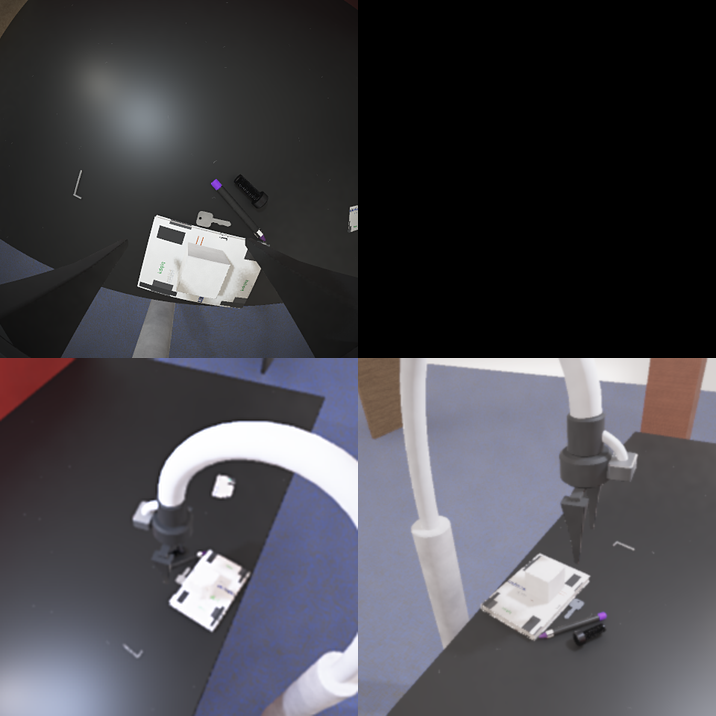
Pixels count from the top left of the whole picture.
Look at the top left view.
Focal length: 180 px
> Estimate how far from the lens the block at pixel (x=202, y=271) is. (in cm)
Relative to the camera, the block at pixel (x=202, y=271) sits at a depth of 19.2 centimeters.
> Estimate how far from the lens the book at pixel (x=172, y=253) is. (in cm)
Relative to the camera, the book at pixel (x=172, y=253) sits at a depth of 24.7 centimeters.
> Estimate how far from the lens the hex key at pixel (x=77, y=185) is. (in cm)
Relative to the camera, the hex key at pixel (x=77, y=185) sits at a depth of 26.9 centimeters.
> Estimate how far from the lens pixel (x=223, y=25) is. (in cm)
Relative to the camera, pixel (x=223, y=25) sits at a depth of 26.7 centimeters.
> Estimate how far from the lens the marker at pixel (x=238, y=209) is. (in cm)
Relative to the camera, the marker at pixel (x=238, y=209) sits at a depth of 24.6 centimeters.
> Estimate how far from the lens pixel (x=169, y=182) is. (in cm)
Relative to the camera, pixel (x=169, y=182) sits at a depth of 26.4 centimeters.
